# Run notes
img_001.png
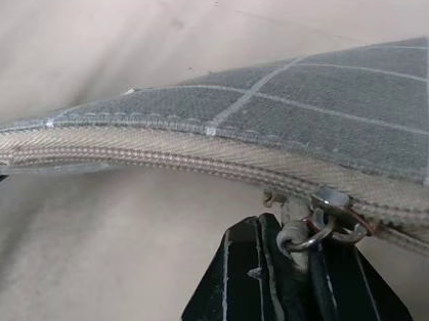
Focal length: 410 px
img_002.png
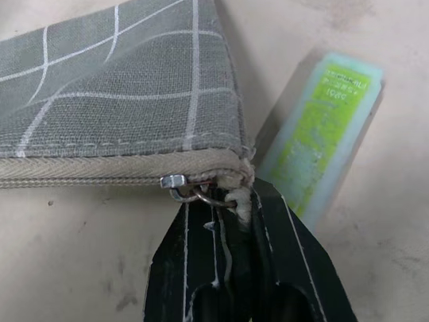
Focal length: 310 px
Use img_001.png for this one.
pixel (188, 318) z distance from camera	6.3 centimetres
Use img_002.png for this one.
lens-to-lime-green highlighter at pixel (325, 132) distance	11.2 centimetres
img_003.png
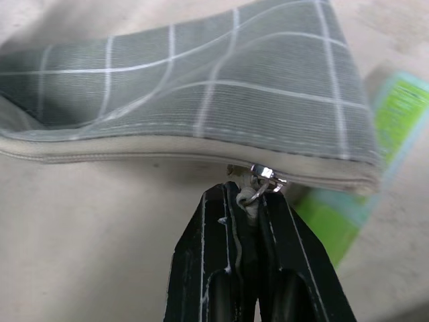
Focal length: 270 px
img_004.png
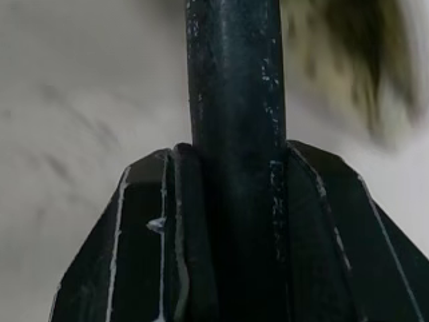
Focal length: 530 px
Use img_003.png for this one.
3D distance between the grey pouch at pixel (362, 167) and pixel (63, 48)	15.6 centimetres
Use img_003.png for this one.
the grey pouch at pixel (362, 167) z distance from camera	6.7 centimetres
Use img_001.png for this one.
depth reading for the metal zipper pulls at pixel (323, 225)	7.1 centimetres
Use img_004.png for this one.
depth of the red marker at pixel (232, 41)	9.0 centimetres
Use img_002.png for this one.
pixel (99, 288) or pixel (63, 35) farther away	pixel (63, 35)
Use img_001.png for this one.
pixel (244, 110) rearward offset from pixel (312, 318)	2.2 centimetres
